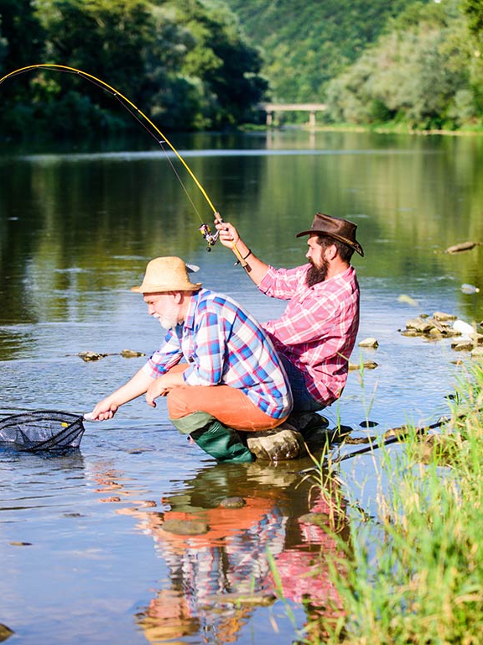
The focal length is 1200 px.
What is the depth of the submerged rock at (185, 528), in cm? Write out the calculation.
Opposite edges: (161, 526), (208, 529)
Physical size: about 23.7 cm
Apparent size = sqrt((208 - 161)^2 + (529 - 526)^2) = 47 px
Distance from the camera = focal length * physical size / apparent size = 1200 * 23.7 / 47 = 605.1 cm
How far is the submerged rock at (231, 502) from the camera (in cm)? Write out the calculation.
Opposite edges: (220, 502), (245, 502)
Physical size: about 13.6 cm
Apparent size = 245 - 220 = 25 px
Distance from the camera = focal length * physical size / apparent size = 1200 * 13.6 / 25 = 652.8 cm
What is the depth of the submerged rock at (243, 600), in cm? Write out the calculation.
Opposite edges: (211, 598), (275, 600)
Physical size: about 27.3 cm
Apparent size = sqrt((275 - 211)^2 + (600 - 598)^2) = 64 px
Distance from the camera = focal length * physical size / apparent size = 1200 * 27.3 / 64 = 511.9 cm
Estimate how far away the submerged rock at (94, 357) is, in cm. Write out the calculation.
Opposite edges: (77, 356), (107, 356)
Physical size: about 25.1 cm
Apparent size = 107 - 77 = 30 px
Distance from the camera = focal length * physical size / apparent size = 1200 * 25.1 / 30 = 1004.0 cm
